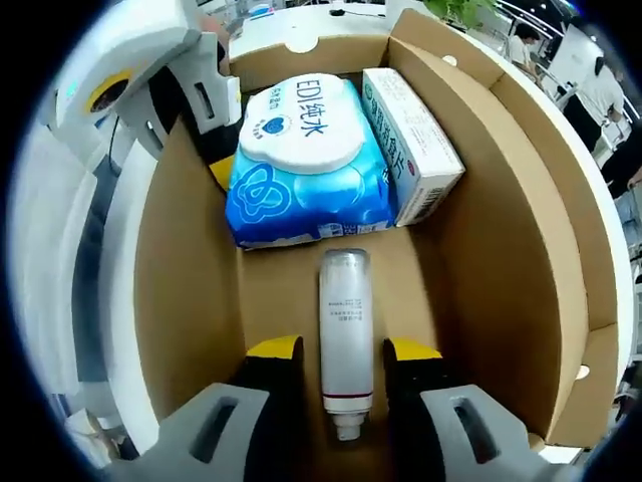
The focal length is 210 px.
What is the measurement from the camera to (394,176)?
0.124 metres

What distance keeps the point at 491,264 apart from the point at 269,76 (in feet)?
0.690

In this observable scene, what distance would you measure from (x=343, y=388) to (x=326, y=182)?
108 mm

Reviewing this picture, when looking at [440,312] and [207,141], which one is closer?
[207,141]

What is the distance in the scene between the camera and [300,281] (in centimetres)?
14.0

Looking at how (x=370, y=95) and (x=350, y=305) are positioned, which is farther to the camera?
(x=370, y=95)

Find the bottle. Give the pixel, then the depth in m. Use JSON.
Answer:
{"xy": [345, 331], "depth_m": 0.102}

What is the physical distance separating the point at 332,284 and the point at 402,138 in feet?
0.288

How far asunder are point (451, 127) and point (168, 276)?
16.2cm

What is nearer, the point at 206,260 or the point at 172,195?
the point at 172,195

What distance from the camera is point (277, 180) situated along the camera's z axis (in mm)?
105

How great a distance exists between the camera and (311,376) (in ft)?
0.393

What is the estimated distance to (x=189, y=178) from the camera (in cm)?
9.8

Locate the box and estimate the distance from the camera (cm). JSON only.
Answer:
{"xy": [492, 251], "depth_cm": 8.0}

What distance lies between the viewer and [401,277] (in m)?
0.140

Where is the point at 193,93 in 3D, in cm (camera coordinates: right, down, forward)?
(-8.1, -8.6, 7.6)

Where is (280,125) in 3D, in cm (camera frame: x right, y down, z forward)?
(-3.2, -7.1, 10.8)

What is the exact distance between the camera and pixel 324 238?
5.84 inches

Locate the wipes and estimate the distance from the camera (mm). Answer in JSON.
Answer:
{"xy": [306, 161], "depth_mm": 99}

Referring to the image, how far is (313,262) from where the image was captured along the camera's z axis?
144mm
